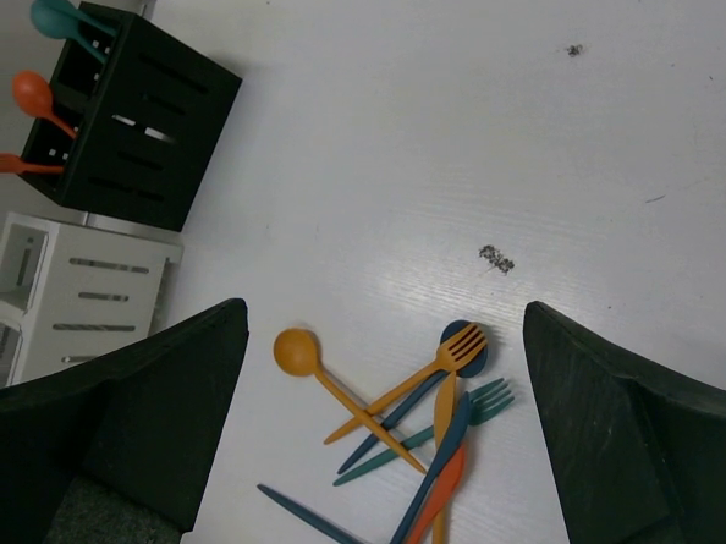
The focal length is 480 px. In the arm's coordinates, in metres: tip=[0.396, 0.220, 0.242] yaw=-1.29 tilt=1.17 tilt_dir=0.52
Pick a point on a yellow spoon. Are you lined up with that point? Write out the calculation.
Yellow spoon: at (297, 357)
Spot straight below the gripper: (549, 340)
Offset right in the image ≈ -0.219 m
Offset up in the image ≈ -0.011 m
Image right, in the arm's axes = (cos(yaw), sin(yaw)) = (cos(-1.29), sin(-1.29)) = (0.277, -0.961)
Image up, in the arm's axes = (-sin(yaw), cos(yaw)) = (0.961, 0.277)
Move = offset right × image right + offset up × image up = -0.219 × (0.277, -0.961) + (-0.011) × (0.961, 0.277) = (-0.071, 0.207) m
Target = tip + move = (0.396, 0.220) + (-0.071, 0.207) = (0.325, 0.427) m
Distance to move = √((-0.071)² + 0.207²) = 0.219 m
Lined up (within 0.02 m)? 0.219 ≥ 0.02, so no
